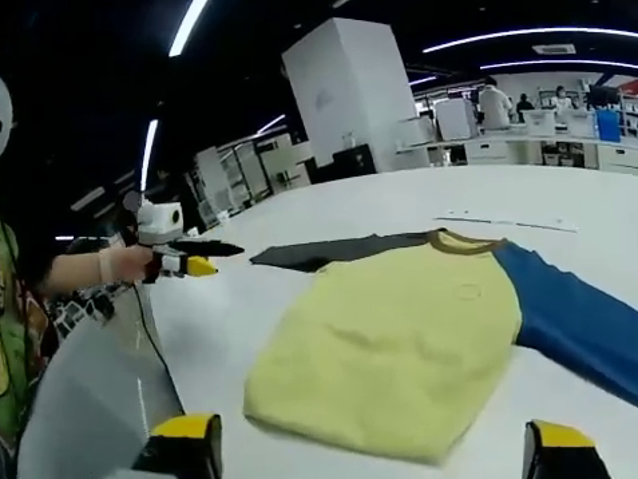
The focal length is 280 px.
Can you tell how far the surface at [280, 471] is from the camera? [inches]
6.8 inches
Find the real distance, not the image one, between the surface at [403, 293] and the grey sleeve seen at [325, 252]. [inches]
10.2 inches
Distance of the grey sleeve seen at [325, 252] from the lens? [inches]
22.5 inches
